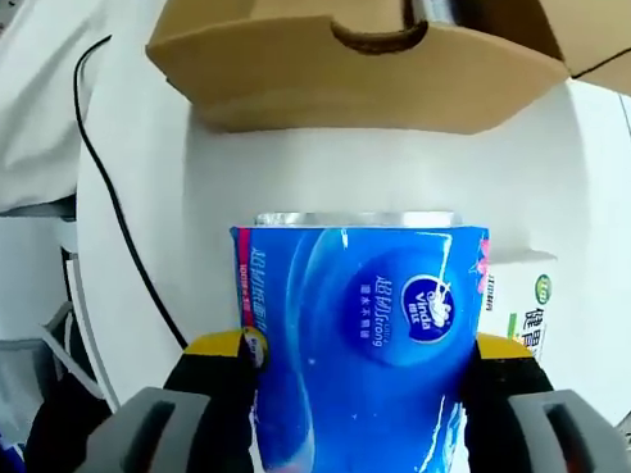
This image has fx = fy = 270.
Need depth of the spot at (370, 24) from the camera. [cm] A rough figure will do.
About 14 cm.

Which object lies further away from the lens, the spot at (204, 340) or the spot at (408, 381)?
The spot at (204, 340) is the farther one.

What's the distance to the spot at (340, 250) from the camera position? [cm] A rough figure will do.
8 cm.

